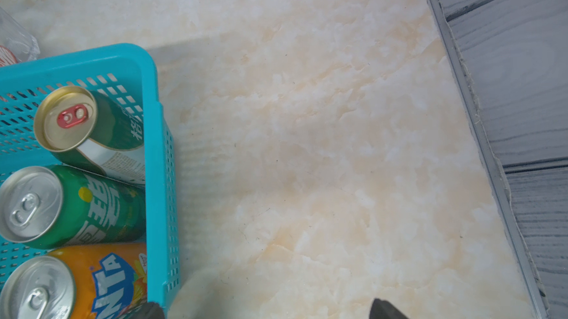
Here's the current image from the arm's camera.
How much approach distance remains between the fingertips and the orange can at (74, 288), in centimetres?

3.9 cm in the pointing direction.

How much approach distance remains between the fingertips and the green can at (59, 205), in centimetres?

7.2 cm in the pointing direction.

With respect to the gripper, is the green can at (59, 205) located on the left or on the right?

Going by the photo, left.

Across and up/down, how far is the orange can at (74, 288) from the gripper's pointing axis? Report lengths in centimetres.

Shift 13.4 cm left and 4.1 cm down.

